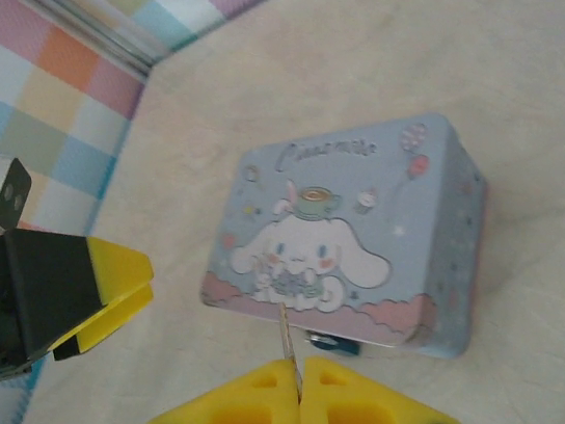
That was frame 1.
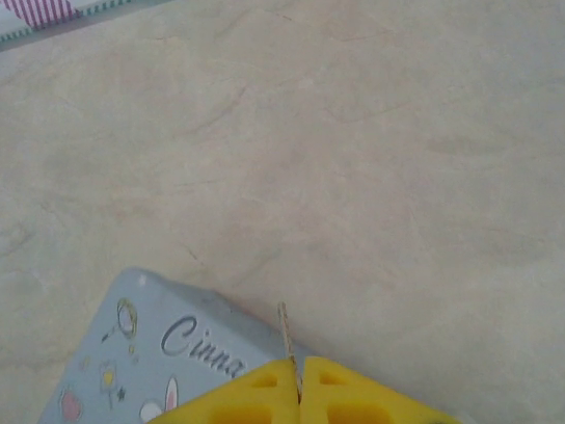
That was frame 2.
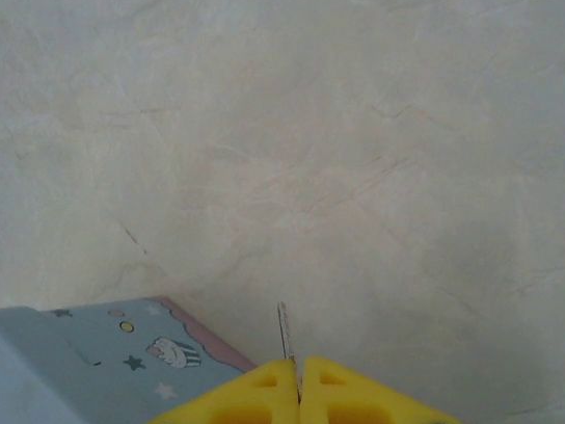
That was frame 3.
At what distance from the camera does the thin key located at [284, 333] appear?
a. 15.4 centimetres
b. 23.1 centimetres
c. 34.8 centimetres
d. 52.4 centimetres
a
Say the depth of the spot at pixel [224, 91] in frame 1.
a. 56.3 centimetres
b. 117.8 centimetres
a
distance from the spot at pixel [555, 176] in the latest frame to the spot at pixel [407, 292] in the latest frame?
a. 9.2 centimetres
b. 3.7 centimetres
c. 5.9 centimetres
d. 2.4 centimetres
c
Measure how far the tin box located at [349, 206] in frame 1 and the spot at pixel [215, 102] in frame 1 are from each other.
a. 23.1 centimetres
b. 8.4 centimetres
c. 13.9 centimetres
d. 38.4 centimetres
d
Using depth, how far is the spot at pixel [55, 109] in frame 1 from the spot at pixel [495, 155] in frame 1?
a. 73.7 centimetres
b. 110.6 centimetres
a
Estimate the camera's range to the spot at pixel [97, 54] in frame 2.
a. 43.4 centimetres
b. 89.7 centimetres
a
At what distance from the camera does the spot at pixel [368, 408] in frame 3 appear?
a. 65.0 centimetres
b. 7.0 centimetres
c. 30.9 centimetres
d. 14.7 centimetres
b
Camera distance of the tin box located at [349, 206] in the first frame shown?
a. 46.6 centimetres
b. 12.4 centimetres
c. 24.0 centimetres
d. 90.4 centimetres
c
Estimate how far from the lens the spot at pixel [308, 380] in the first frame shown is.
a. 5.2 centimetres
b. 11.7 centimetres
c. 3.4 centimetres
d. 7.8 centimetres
d
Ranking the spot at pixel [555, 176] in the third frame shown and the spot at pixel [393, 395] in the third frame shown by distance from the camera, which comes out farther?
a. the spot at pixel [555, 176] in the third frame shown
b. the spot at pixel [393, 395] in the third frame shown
a
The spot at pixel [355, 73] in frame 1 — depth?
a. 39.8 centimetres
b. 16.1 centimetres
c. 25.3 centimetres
a
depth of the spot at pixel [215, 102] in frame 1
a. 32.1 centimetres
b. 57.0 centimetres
b
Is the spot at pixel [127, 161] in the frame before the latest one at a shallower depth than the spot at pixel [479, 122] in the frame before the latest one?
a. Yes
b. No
b
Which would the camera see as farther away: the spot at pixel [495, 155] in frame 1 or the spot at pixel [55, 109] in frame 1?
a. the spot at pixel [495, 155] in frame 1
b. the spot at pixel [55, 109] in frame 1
b
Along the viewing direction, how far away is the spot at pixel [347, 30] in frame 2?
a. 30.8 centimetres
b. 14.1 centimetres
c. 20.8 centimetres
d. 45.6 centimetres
a
